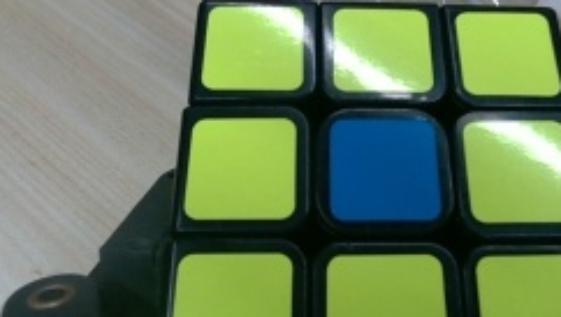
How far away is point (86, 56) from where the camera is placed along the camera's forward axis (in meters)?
0.198

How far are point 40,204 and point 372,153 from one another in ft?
0.468

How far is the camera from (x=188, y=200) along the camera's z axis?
0.066 m

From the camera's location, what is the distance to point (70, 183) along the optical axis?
0.176m

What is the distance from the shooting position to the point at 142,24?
20.3cm

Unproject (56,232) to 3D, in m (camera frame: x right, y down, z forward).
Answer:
(-0.072, 0.024, 0.169)

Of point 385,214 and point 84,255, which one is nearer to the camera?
point 385,214

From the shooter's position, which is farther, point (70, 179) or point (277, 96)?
point (70, 179)

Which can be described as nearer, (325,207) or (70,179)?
(325,207)

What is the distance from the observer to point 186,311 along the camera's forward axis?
0.202ft

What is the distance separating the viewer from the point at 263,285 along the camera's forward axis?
6.1 cm

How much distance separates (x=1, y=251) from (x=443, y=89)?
0.155 m

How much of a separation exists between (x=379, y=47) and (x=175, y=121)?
123mm

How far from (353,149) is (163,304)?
0.031 m

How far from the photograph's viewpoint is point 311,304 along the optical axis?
0.197 ft

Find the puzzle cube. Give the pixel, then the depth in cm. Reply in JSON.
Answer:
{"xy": [385, 195], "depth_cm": 6.3}

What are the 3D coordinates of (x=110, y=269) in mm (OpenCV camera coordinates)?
(-22, 14, 66)

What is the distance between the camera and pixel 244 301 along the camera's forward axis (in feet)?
0.199
